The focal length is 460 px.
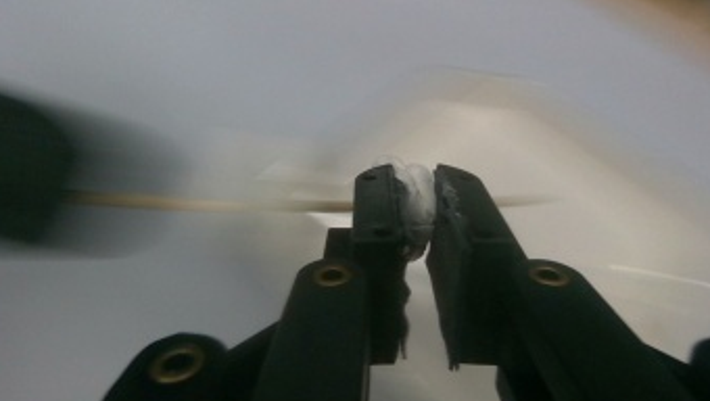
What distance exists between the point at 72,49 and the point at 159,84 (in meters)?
0.061

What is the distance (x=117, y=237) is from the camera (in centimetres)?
19.5

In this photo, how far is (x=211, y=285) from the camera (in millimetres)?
185

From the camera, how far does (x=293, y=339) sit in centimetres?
6.4

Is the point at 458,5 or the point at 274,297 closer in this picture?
the point at 274,297

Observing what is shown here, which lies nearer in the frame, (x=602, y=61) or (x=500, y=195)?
(x=500, y=195)

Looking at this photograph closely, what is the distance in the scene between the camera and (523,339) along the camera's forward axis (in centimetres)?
7.0

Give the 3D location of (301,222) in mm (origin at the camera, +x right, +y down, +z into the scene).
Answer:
(-23, 9, 201)

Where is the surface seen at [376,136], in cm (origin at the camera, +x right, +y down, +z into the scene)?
(1.1, -3.2, 22.8)

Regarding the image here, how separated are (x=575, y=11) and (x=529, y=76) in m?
0.081

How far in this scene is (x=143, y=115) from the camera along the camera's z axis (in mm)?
231

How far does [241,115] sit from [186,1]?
0.107m

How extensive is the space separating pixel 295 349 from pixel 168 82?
0.724 feet

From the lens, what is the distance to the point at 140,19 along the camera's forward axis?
0.891ft

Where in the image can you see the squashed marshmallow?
(414, 205)

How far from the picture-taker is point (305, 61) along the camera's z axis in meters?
0.257

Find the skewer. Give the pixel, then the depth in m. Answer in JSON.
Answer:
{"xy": [186, 203], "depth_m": 0.204}

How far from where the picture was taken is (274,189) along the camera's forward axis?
21.0cm

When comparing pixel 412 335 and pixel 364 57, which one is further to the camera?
pixel 364 57
